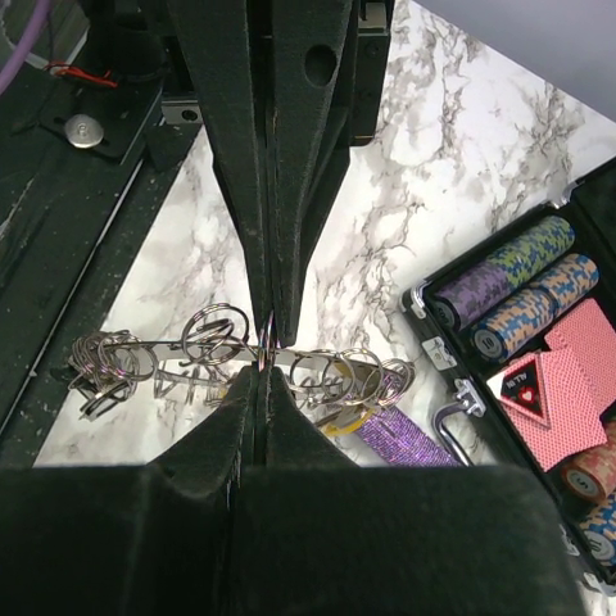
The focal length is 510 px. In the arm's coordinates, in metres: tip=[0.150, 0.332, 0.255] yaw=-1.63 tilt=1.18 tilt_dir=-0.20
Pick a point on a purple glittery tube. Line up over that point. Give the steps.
Purple glittery tube: at (389, 433)
Where the gripper would land: (170, 425)
Gap right in the picture ≈ 0.159 m
Gap up in the picture ≈ -0.007 m
Picture right, in the arm's axes = (cos(yaw), sin(yaw)) = (cos(-1.63), sin(-1.63)) = (-0.059, -0.998)
Picture up, in the arm's axes = (-sin(yaw), cos(yaw)) = (0.998, -0.059)
Move = gap right × picture right + gap up × picture up = 0.159 × (-0.059, -0.998) + (-0.007) × (0.998, -0.059) = (-0.016, -0.158) m
Goal = tip + move = (0.150, 0.332) + (-0.016, -0.158) = (0.134, 0.174) m
Distance to move = √((-0.016)² + (-0.158)²) = 0.159 m
Lined up before moving (within 0.02 m)? 0.159 ≥ 0.02, so no
